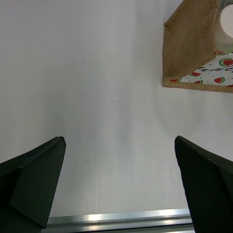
- What's the sideways correction so the jaws line up with the bag at (192,44)? (in cm)
- 11.1 cm right
- Moving forward 12 cm along where it's aimed, does the hand stay short of the bag at (192,44)? Write 1 for yes and 0 for no.
- 1
